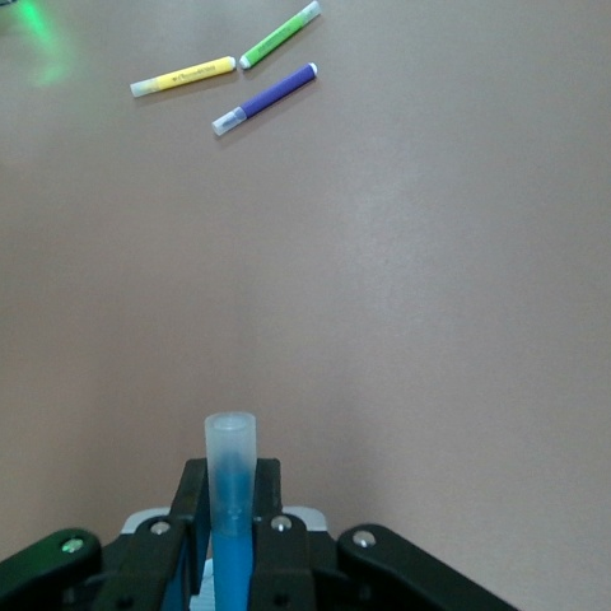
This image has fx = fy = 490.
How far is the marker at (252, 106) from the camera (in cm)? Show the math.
Real size: about 13.3 cm
Edge pixels: (214, 130), (316, 68)
Apparent size = sqrt((316 - 214)^2 + (130 - 68)^2) = 119 px
Depth = focal length * real size / apparent size = 490 * 13.3 / 119 = 54.8 cm
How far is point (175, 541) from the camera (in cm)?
11.2
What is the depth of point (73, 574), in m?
0.10
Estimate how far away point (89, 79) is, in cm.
66.7
